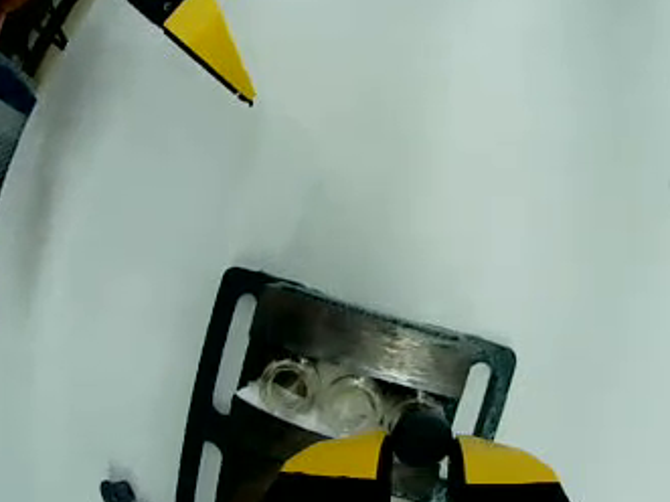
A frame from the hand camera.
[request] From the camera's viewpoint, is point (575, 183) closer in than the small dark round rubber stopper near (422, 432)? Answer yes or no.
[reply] No
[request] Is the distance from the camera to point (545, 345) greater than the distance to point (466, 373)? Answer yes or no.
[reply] Yes
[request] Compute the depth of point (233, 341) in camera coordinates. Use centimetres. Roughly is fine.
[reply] 19 cm
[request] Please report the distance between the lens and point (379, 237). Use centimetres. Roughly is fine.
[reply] 19 cm
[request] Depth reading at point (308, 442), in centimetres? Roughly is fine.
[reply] 14 cm
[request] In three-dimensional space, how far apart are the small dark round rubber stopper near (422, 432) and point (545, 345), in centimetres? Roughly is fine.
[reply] 10 cm
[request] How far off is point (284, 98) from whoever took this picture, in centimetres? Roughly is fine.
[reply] 21 cm
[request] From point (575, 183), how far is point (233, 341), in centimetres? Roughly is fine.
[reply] 18 cm
